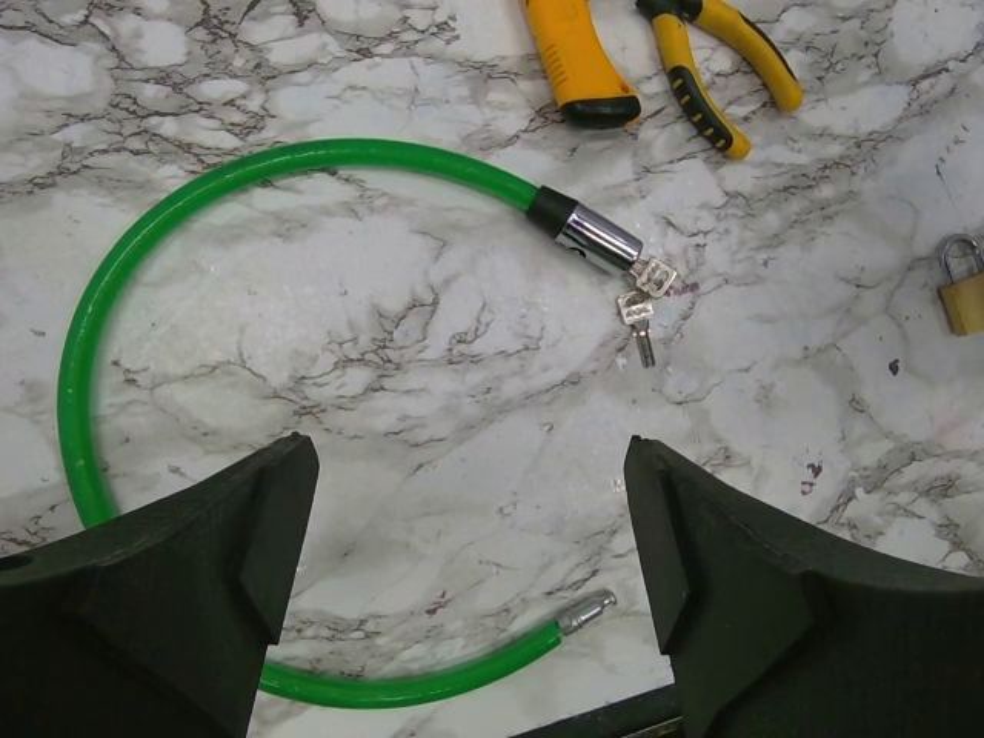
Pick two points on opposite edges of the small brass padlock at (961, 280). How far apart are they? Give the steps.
Actual size ≈ 6.2 cm
Endpoints: (961, 234), (961, 334)
Size in the image = 334 - 234 = 100 px
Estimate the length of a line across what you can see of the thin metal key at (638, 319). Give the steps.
Actual size ≈ 3.9 cm
Endpoints: (632, 293), (651, 366)
Size in the image = √((651 - 632)² + (366 - 293)²) = 75 px
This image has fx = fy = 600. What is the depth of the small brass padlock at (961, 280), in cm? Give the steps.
Distance = focal length · actual size / size in the image = 600 · 6.2 / 100 = 37.2 cm
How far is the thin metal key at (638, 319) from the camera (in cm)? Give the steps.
Distance = focal length · actual size / size in the image = 600 · 3.9 / 75 = 31.2 cm
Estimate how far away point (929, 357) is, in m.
0.354
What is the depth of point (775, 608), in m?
0.071
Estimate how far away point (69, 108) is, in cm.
26.2
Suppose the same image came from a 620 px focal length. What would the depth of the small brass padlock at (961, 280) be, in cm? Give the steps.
Distance = focal length · actual size / size in the image = 620 · 6.2 / 100 = 38.4 cm
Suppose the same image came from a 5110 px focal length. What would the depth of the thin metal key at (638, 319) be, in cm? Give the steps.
Distance = focal length · actual size / size in the image = 5110 · 3.9 / 75 = 265.7 cm
